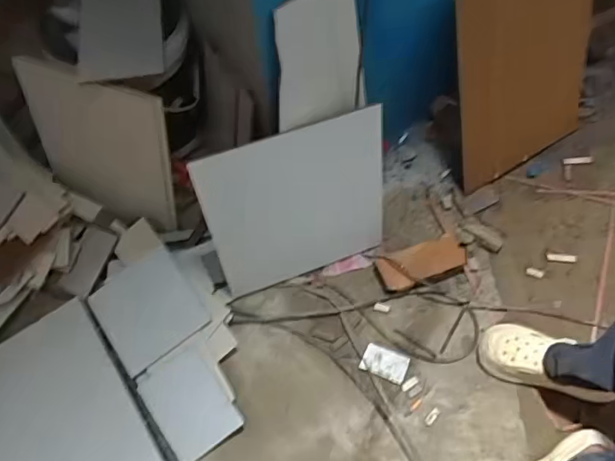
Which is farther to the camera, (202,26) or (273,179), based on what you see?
(273,179)

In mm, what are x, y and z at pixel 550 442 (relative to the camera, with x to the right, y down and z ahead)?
(489, 430, 967)

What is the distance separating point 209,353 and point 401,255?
495mm

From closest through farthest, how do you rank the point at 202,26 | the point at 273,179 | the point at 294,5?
the point at 294,5 → the point at 202,26 → the point at 273,179

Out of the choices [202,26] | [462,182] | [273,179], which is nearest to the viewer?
[202,26]

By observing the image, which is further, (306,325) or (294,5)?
(306,325)

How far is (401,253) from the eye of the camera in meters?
1.14

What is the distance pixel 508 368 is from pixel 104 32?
1.06m

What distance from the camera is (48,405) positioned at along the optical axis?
1.02m

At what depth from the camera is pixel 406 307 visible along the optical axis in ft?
3.64

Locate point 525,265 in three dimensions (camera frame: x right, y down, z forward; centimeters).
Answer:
(51.2, 8.3, 113.0)

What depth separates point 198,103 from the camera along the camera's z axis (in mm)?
1092

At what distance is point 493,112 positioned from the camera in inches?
42.12

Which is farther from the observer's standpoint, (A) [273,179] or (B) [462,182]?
(B) [462,182]

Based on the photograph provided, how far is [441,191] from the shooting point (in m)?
1.20

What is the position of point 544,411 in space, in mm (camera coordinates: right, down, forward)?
(507, 388, 1027)

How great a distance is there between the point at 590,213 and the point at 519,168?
0.639ft

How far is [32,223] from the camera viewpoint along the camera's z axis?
1.02 metres

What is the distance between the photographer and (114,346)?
104.6 cm

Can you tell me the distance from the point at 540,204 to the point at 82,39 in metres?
1.08

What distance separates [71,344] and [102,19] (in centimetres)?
68.5

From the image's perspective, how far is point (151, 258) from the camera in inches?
42.88

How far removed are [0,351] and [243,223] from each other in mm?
614
